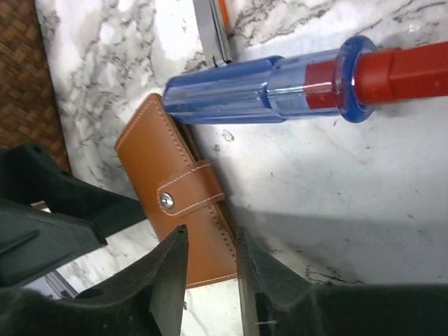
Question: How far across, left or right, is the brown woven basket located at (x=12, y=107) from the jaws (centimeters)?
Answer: Left 19.9 centimeters

